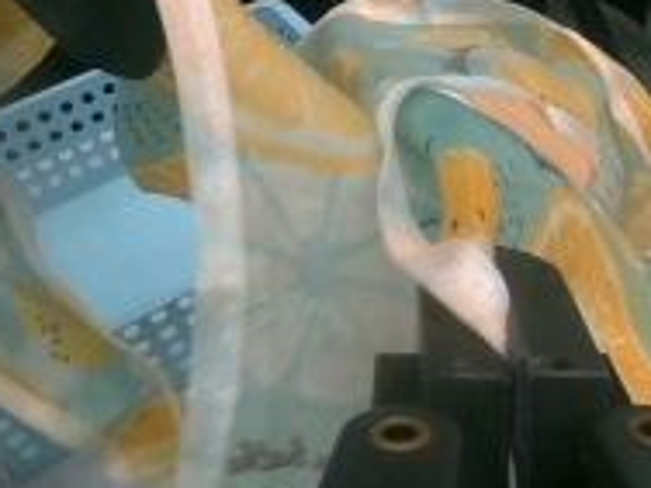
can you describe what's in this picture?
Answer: a black gripper is holding a thin, citrus-patterned cloth with pale edging, with a light blue plastic basket with holes behind it.
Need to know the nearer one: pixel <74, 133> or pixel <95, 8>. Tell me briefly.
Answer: Between pixel <95, 8> and pixel <74, 133>, the nearer to the camera turns out to be pixel <95, 8>.
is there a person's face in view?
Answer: no, there isn't
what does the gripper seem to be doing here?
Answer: picking up or moving a patterned cloth
